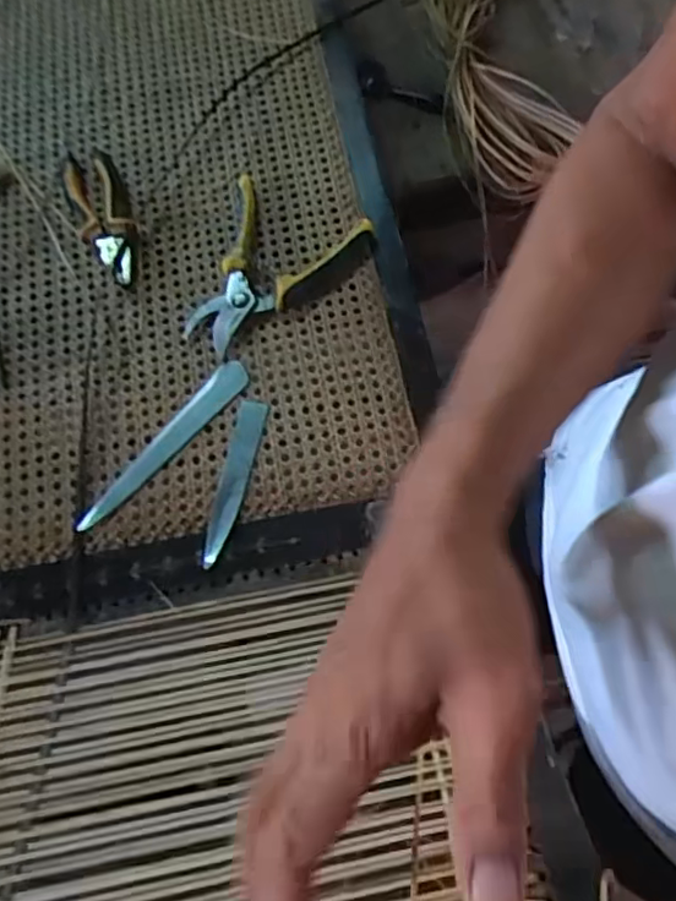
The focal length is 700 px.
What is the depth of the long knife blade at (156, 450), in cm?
58.9
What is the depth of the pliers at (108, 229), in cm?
66.9
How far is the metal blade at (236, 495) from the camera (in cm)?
57.2
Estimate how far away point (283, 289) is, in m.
0.637
